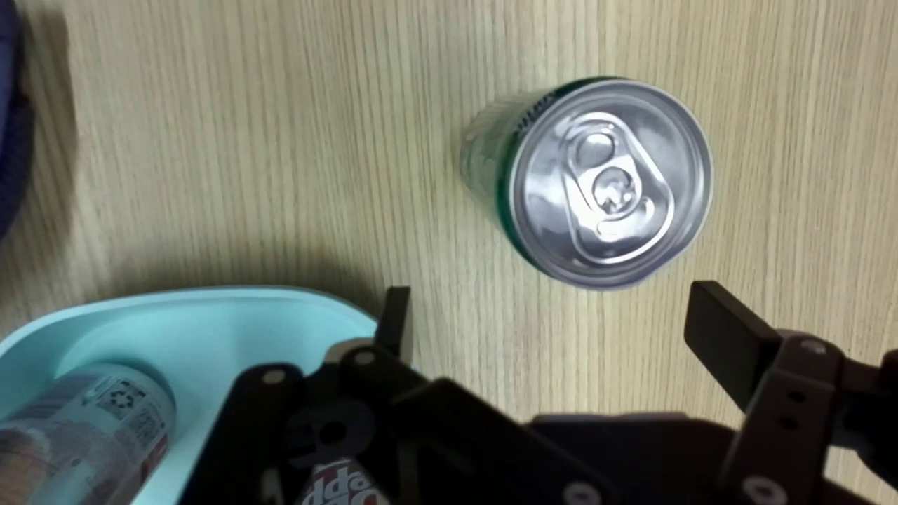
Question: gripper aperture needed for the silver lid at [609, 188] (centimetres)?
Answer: Around 5.5 cm, I'd say.

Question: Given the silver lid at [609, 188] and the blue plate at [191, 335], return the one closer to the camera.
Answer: Looks like the silver lid.

